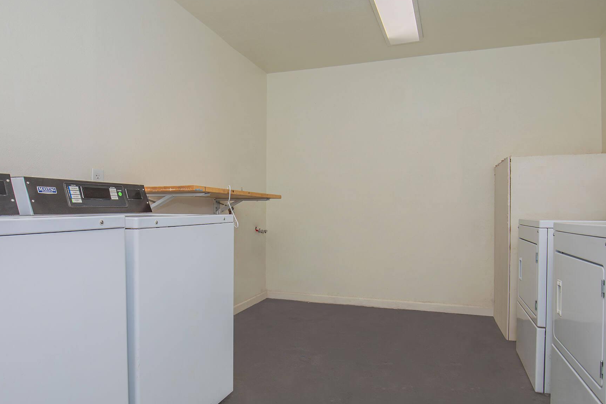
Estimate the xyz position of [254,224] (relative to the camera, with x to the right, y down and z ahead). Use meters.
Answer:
(-0.49, 0.23, 4.16)

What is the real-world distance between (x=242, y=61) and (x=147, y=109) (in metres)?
1.56

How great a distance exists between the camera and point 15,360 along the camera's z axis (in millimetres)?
1090

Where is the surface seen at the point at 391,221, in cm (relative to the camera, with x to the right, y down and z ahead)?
(87, 19, 403)

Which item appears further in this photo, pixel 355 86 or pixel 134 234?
pixel 355 86

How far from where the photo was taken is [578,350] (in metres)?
1.52

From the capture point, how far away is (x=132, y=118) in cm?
249

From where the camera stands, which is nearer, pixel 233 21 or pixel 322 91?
pixel 233 21

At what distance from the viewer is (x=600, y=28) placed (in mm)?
3293

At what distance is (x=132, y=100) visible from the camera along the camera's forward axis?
2492 millimetres

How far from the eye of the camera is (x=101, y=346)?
1.35 meters

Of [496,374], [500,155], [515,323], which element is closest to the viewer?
[496,374]

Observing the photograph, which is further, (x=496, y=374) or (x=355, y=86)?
(x=355, y=86)

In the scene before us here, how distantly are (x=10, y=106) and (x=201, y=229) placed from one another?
3.23ft

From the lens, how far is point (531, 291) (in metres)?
2.36

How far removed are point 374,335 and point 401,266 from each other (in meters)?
1.00

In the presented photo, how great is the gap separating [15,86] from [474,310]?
148 inches

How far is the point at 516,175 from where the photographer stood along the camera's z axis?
9.80 ft

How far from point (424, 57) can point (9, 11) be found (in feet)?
10.9

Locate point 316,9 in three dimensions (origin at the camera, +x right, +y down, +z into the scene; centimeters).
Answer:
(10, -140, 300)

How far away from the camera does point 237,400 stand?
2091mm

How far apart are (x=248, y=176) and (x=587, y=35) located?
10.5 ft

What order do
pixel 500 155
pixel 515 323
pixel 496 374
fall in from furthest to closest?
pixel 500 155 → pixel 515 323 → pixel 496 374
